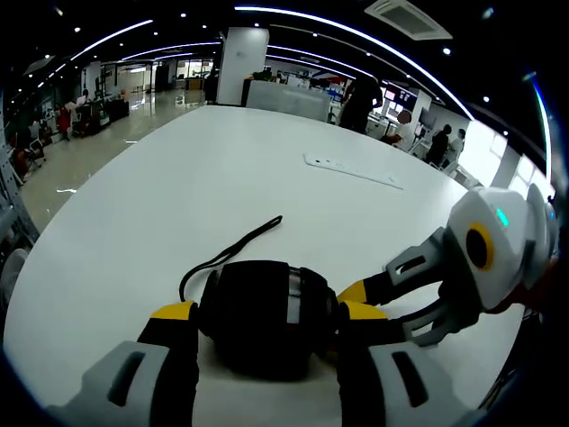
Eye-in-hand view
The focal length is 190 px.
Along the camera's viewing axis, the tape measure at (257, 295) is 8.9 centimeters out.
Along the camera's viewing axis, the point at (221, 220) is 23.9 centimeters out.
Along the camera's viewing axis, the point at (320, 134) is 67.7 centimeters out.
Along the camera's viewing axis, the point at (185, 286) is 15.5 centimeters out.
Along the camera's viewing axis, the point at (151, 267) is 16.3 centimeters out.
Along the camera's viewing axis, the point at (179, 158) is 34.2 centimeters out.
